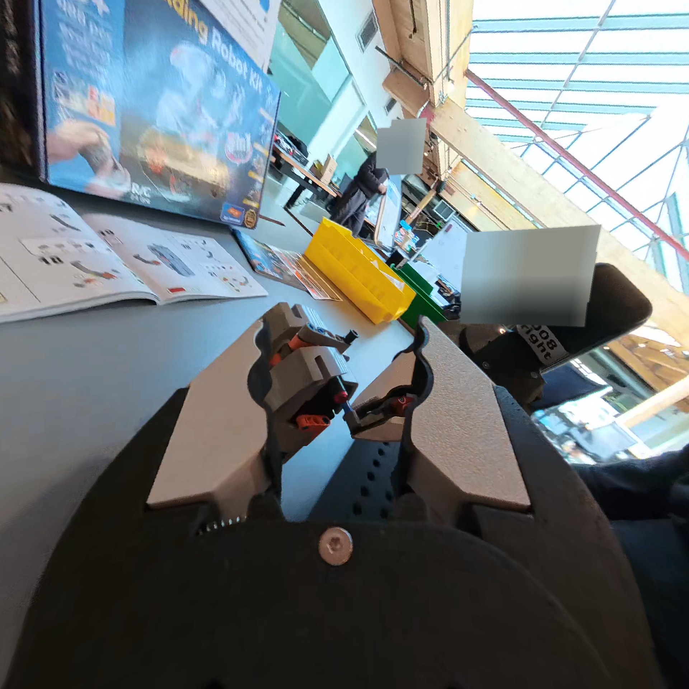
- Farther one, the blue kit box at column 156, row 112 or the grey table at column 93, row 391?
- the blue kit box
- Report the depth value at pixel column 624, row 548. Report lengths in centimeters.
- 23.5cm
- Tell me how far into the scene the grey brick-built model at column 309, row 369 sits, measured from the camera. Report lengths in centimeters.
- 15.0cm
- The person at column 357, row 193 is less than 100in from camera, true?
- yes
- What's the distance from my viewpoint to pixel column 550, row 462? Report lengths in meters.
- 0.068m
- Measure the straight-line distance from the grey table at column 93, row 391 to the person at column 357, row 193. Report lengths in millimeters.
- 1662mm
